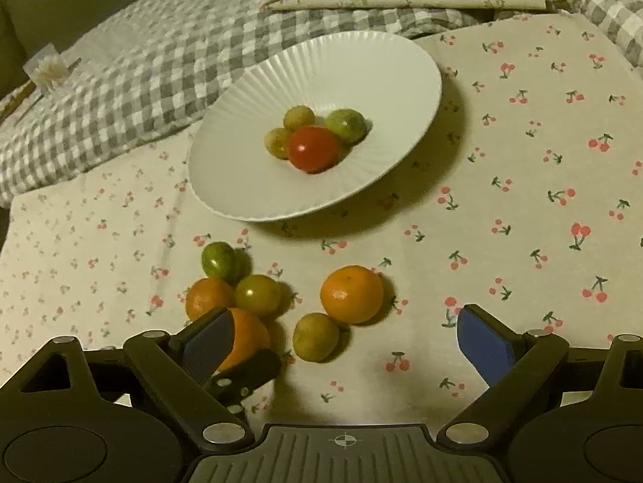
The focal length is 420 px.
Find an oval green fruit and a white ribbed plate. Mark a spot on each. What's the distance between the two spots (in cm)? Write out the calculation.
Oval green fruit: pixel (347, 124), depth ≈ 31.0 cm
White ribbed plate: pixel (384, 77), depth ≈ 33.6 cm
Gap in the image plane ≈ 5.6 cm
Depth gap = 33.6 − 31.0 = 2.6 cm
Total distance = √(gap in the image plane² + depth gap²) = √(5.6² + 2.6²) = 6.2 cm
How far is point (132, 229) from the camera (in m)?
0.37
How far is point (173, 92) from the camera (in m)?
0.43
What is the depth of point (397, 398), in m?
0.20
